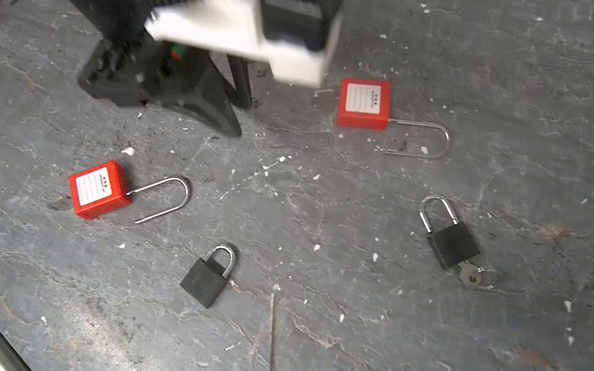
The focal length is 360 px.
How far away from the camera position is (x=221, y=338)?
0.300 meters

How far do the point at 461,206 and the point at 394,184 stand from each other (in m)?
0.059

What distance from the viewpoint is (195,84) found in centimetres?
21.0

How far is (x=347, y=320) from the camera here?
11.95 inches

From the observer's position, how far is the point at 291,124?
1.186ft

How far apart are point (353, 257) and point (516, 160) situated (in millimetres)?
169

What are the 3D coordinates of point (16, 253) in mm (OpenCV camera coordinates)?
(-270, 61, 327)

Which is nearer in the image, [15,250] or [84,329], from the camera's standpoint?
[84,329]

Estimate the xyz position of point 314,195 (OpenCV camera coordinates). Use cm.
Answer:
(1.3, 0.9, 33.8)

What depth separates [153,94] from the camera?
0.633 ft

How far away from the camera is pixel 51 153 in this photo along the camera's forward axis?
35.9 centimetres

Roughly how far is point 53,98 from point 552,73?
50.3 centimetres

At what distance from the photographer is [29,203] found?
34.2 centimetres

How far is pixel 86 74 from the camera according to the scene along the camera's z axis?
0.671 ft

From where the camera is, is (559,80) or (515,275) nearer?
(515,275)

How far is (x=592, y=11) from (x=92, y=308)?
545 millimetres

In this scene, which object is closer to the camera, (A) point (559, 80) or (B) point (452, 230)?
(B) point (452, 230)

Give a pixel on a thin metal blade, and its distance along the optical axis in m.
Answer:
[272,331], 0.301 m
